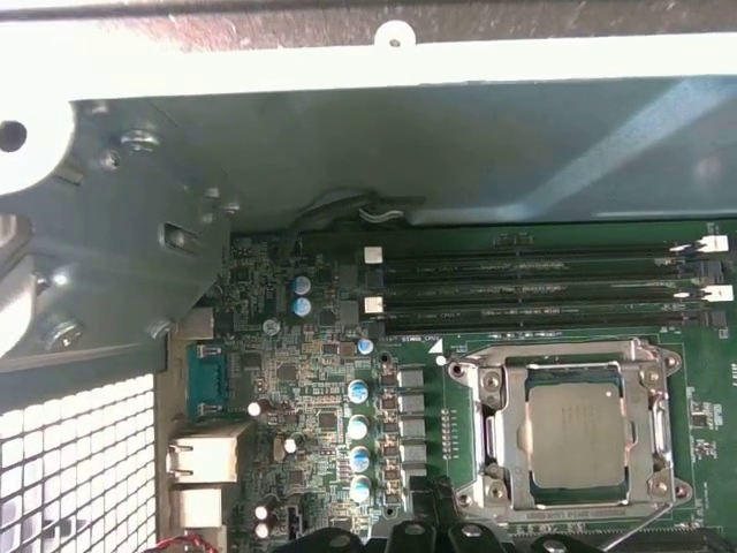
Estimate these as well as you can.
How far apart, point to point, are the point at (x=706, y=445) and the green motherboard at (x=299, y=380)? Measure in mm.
180 mm
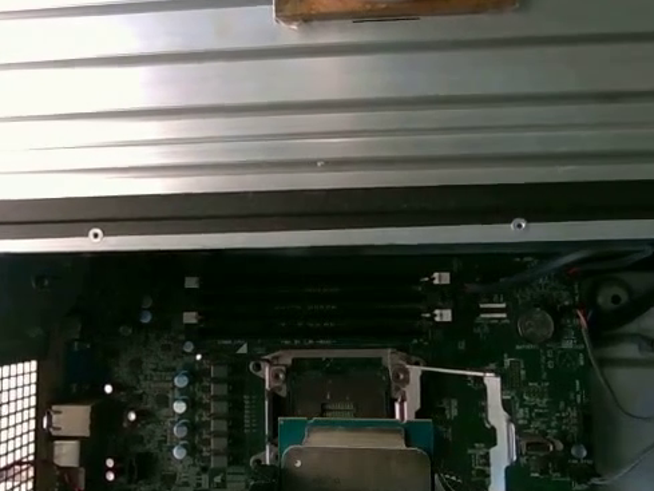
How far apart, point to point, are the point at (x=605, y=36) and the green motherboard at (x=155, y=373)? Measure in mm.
357 mm
